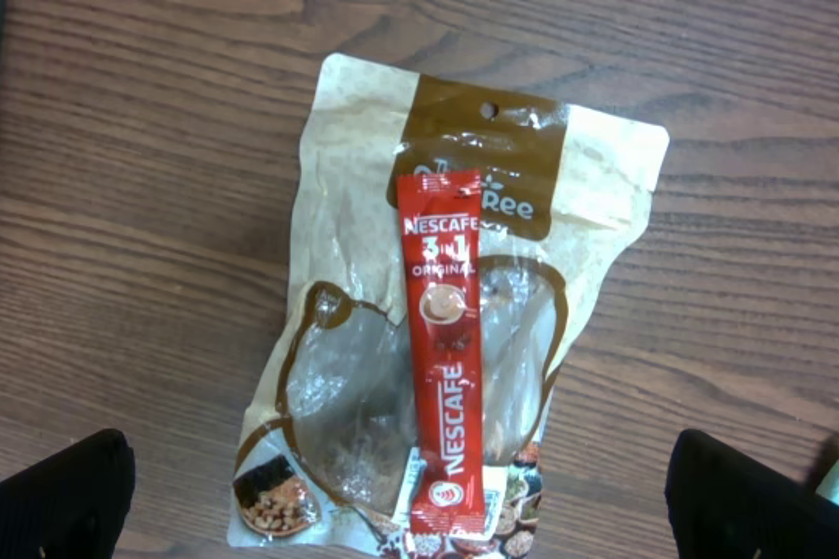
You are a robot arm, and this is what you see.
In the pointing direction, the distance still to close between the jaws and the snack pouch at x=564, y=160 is 147 mm.
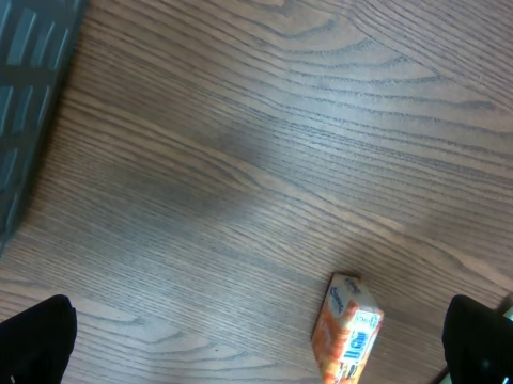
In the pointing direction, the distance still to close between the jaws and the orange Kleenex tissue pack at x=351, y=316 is 118 mm.
